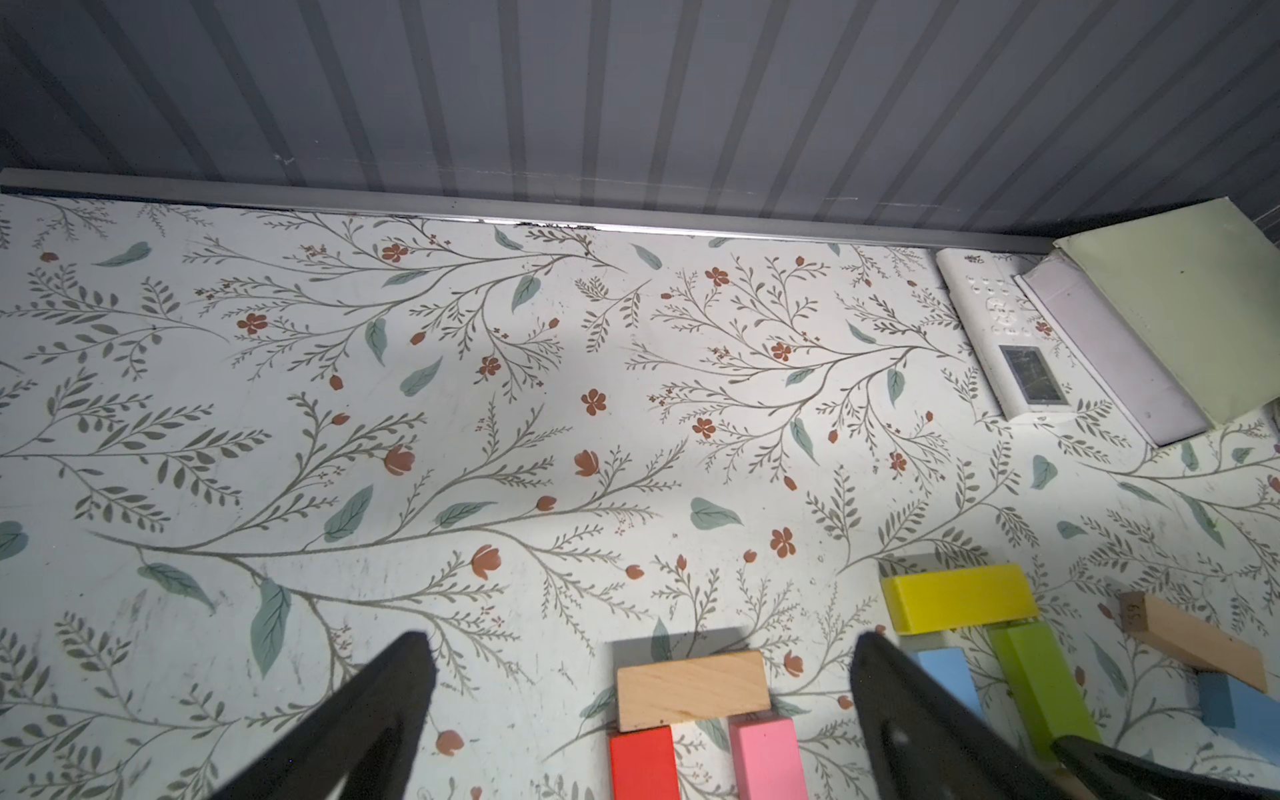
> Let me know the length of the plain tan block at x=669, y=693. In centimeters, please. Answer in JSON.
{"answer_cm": 7.5}
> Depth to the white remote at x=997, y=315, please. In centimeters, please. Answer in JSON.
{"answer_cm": 36.9}
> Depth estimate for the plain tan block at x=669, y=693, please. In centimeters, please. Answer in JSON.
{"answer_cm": 21.6}
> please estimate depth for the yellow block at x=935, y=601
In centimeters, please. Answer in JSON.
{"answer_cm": 25.9}
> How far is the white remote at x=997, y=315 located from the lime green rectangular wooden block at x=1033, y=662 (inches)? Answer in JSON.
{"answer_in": 9.7}
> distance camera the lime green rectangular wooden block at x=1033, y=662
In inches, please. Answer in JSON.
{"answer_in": 9.9}
